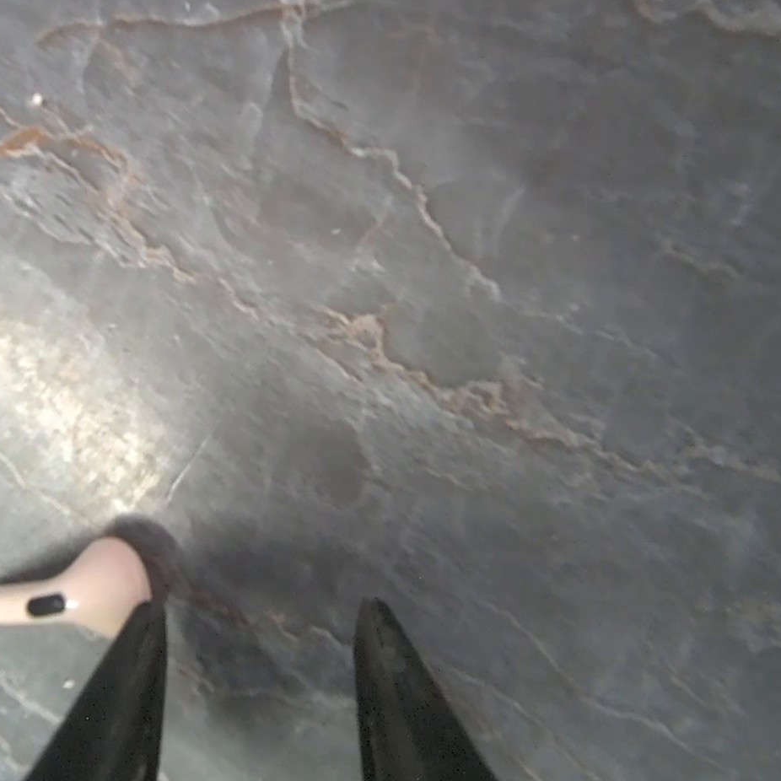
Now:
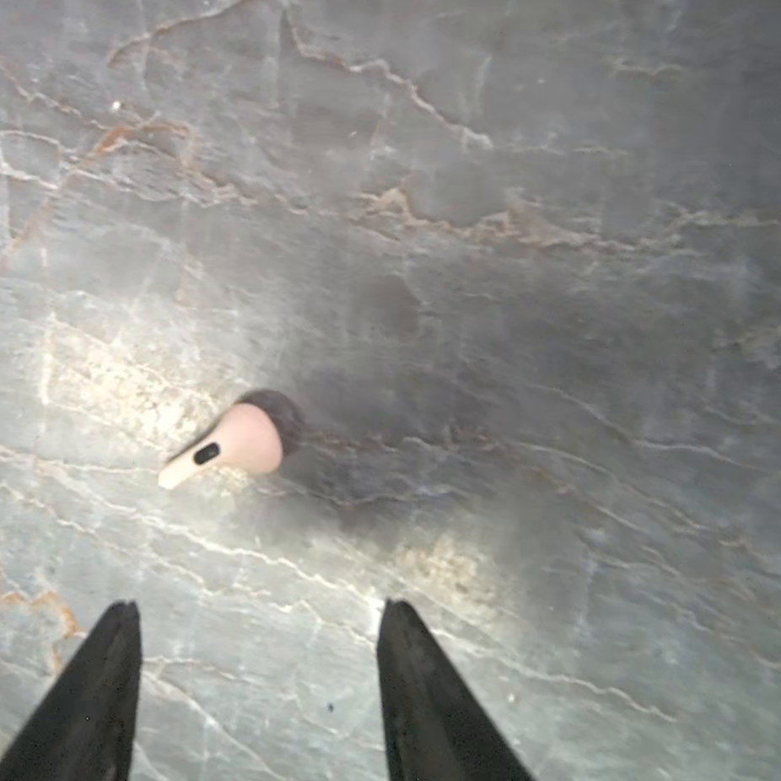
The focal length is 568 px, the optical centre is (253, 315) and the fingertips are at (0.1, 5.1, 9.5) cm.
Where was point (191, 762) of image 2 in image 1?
out of view
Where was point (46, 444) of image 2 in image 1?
out of view
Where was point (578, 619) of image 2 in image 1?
out of view
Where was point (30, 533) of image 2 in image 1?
out of view
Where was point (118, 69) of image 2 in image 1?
[50, 53]
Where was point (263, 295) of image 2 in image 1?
[174, 401]
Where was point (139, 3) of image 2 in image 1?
out of view
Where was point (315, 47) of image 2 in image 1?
[314, 109]
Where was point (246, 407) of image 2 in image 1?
[117, 543]
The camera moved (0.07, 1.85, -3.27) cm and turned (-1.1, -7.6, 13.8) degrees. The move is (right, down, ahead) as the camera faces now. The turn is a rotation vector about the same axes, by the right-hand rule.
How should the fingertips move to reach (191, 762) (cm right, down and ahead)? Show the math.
In image 1: out of view, so can't triangulate
Depth ≈ 15.4 cm
Right of the camera ≈ -1.7 cm
Down from the camera ≈ 11.3 cm
Offset = (right, down, depth) - fingertips = (-1.7, 11.3, 15.4) - (0.1, 5.1, 9.5) = (-1.8, 6.2, 5.9) cm
Between the fingers? no
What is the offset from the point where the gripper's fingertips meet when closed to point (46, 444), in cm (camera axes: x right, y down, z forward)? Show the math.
In image 1: out of view, so can't triangulate
Depth ≈ 15.1 cm
Right of the camera ≈ -5.5 cm
Down from the camera ≈ 3.2 cm
Offset = (right, down, depth) - fingertips = (-5.5, 3.2, 15.1) - (0.1, 5.1, 9.5) = (-5.6, -1.9, 5.6) cm
Between the fingers? no
